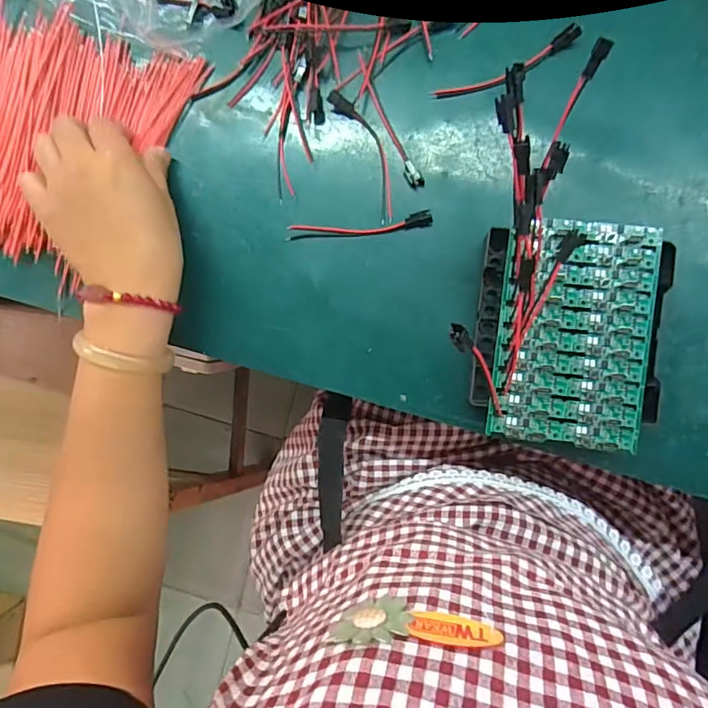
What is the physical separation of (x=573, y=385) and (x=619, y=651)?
0.477ft

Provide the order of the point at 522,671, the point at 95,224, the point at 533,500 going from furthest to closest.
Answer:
the point at 533,500
the point at 95,224
the point at 522,671

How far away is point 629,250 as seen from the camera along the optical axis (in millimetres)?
313

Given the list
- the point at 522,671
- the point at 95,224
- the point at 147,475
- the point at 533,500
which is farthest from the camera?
the point at 533,500

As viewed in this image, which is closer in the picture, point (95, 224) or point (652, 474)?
point (95, 224)

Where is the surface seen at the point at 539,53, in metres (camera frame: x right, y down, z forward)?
(0.124, -0.201, 0.339)

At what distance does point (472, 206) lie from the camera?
348 mm

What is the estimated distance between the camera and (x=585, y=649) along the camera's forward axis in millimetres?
223

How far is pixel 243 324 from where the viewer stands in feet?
1.174

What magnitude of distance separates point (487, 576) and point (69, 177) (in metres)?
0.332

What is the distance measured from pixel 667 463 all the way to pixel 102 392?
1.201ft

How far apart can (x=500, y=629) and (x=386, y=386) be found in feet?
0.553

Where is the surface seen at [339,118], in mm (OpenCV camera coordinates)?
(-11, -168, 359)

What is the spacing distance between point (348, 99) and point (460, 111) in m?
0.078

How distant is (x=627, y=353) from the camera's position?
1.025 ft

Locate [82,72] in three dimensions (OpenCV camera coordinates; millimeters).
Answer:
(-196, -203, 365)

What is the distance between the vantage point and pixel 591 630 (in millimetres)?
239

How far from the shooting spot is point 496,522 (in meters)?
0.362

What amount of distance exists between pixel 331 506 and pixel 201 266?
20.1 cm

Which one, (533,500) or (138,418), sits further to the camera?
(533,500)

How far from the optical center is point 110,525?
318mm

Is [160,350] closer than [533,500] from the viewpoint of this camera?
Yes

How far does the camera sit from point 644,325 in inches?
12.27
